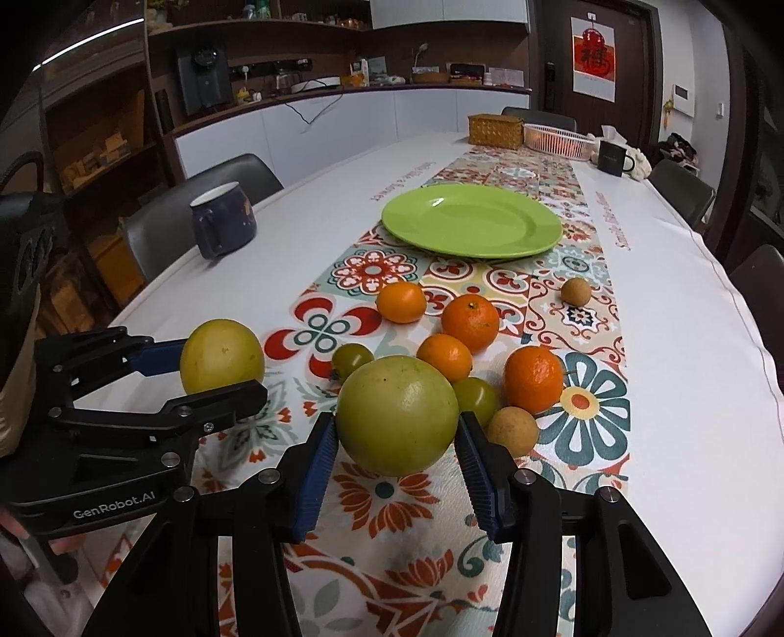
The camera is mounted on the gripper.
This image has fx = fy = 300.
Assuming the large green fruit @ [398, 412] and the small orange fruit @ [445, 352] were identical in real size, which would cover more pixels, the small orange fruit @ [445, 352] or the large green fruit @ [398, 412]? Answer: The large green fruit.
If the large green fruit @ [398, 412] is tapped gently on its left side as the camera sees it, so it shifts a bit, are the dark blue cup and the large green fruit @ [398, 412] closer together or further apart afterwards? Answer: Further apart.
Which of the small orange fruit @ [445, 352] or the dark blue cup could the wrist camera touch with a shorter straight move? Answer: The small orange fruit.
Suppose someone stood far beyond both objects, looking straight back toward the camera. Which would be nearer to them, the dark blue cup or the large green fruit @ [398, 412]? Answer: The dark blue cup.
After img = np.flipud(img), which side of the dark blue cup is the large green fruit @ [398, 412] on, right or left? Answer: Right.
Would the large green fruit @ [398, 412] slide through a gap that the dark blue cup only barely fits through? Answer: Yes.
